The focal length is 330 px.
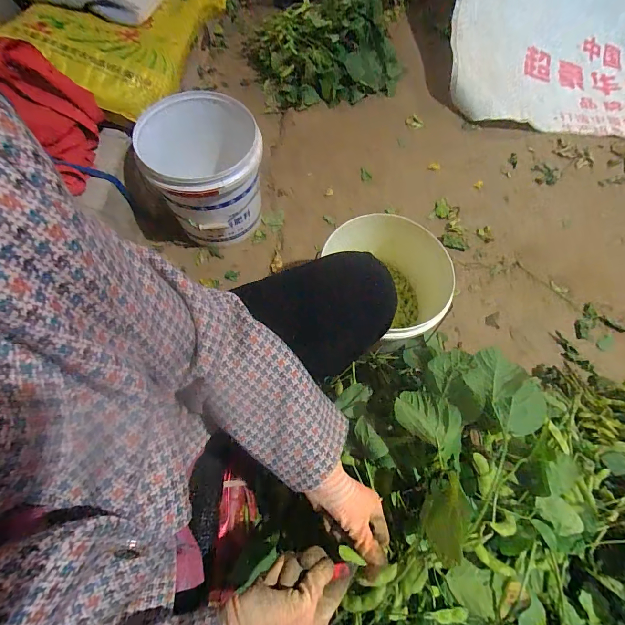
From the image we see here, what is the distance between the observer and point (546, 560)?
39.2cm

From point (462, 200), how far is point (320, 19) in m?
0.682

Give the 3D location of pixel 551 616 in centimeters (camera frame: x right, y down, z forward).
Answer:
(27.7, 35.2, 38.5)

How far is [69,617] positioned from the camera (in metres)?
0.229

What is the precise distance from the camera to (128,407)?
0.213 meters

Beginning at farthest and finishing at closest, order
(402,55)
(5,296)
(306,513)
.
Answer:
(402,55)
(306,513)
(5,296)

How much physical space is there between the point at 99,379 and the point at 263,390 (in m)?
0.187

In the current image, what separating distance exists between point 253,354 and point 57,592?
0.724 ft

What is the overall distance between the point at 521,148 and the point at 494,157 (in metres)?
0.085

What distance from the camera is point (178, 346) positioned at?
30.1 centimetres

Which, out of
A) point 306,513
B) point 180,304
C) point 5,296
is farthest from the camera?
point 306,513

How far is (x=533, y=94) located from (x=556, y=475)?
1.187 metres

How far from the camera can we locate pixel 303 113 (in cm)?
106.7

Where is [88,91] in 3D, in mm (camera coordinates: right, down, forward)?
(-446, -441, 663)

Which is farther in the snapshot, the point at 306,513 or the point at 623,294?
the point at 623,294

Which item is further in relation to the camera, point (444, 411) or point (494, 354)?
point (494, 354)

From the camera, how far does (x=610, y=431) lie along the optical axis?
0.578m

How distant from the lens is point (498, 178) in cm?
99.7

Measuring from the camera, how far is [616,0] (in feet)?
3.812

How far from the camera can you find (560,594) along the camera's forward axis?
1.293 ft

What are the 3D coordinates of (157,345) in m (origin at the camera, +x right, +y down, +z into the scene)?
(-0.127, 0.027, 0.272)

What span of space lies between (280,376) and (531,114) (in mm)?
1192
